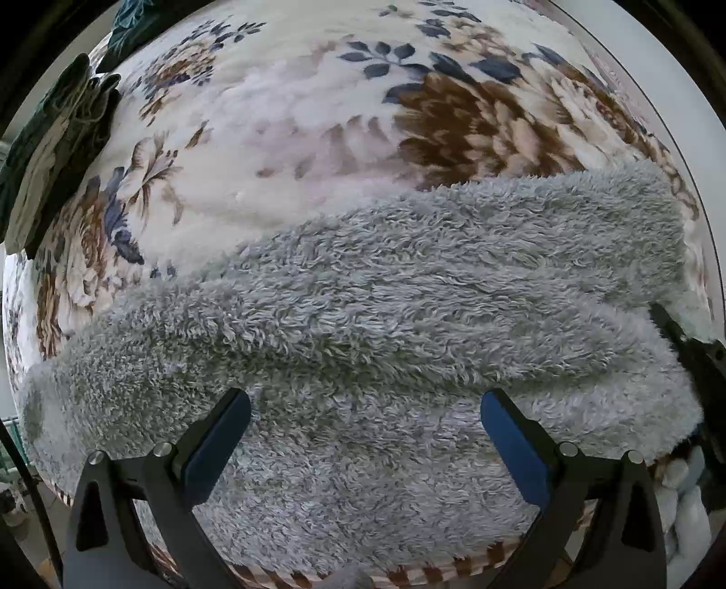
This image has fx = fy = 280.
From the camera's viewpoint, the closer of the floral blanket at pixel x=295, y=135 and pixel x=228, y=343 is pixel x=228, y=343.
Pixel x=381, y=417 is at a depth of 0.134 m.
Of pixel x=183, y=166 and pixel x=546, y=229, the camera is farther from pixel x=183, y=166.
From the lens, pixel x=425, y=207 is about 0.130 m away.
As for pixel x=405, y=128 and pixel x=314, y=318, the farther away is pixel x=405, y=128.
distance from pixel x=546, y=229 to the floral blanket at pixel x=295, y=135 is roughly 0.178 m
